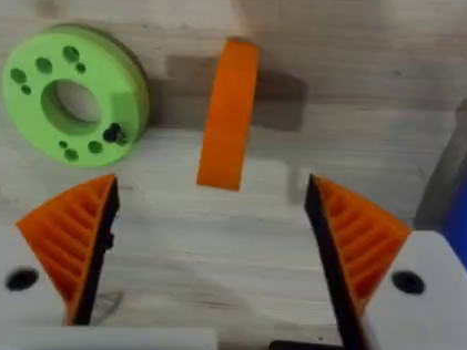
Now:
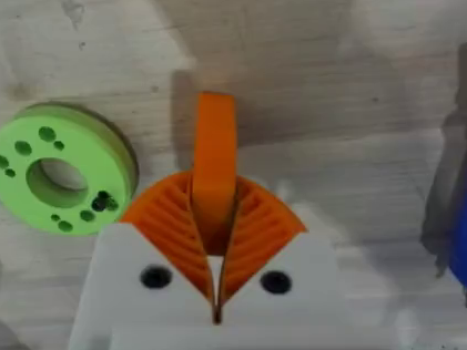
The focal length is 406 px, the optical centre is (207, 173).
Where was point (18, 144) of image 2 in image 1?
[39, 60]
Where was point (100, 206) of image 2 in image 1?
[110, 139]
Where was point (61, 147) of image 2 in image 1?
[82, 71]
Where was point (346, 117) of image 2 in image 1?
[366, 87]
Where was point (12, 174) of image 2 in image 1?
[28, 91]
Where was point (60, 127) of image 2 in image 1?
[85, 50]
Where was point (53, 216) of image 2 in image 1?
[61, 143]
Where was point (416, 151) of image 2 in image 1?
[427, 131]
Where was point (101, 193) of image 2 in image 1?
[114, 125]
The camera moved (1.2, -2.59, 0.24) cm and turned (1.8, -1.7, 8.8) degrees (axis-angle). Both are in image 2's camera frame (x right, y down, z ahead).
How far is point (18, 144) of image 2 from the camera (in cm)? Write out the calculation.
Same point in image 1: (39, 60)
Lens distortion: small
Corrected for the turn = (39, 60) rotated by (-1.8, 1.7, -8.8) degrees = (40, 100)
Parallax in y = 100 - 144 = -44 px
Pixels from centre = 100 - 173 = -73 px
Depth = (focal length * move down - pixels from centre * move ahead) / parallax = (406 * (-2.59) - (-73) * 0.24) / (-44) = (-1051.54 - (-17.52)) / (-44) = -1034.02 / (-44) = 23.5 cm
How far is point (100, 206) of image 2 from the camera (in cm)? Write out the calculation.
Same point in image 1: (110, 139)
Lens distortion: small
Corrected for the turn = (110, 139) rotated by (-1.8, 1.7, -8.8) degrees = (120, 166)
Parallax in y = 166 - 206 = -40 px
Pixels from centre = 166 - 173 = -7 px
Depth = (focal length * move down - pixels from centre * move ahead) / parallax = (406 * (-2.59) - (-7) * 0.24) / (-40) = (-1051.54 - (-1.68)) / (-40) = -1049.86 / (-40) = 26.2 cm
